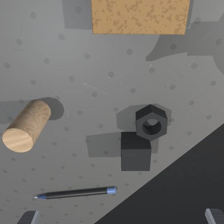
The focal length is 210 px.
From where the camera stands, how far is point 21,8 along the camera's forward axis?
0.215 m

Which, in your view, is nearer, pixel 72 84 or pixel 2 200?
pixel 72 84

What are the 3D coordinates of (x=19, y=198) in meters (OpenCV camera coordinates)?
(-0.165, 0.155, 0.374)

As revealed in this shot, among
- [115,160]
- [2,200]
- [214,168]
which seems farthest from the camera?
[214,168]

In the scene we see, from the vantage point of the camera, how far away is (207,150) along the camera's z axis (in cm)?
132.9

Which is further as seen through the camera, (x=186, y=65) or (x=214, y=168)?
(x=214, y=168)

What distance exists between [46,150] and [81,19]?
7.64 inches

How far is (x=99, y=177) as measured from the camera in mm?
337

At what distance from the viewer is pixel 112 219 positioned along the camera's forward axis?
5.763 ft

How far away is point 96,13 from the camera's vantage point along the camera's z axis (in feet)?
0.626

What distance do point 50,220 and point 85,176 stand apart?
0.146 metres

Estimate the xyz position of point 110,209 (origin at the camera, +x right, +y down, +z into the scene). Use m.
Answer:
(-0.002, 0.179, 0.379)

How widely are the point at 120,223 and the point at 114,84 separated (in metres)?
1.831

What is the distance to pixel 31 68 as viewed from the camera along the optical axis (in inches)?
9.76

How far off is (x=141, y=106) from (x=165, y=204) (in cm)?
159.7

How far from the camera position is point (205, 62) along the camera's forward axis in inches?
9.18

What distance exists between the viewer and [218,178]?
57.26 inches
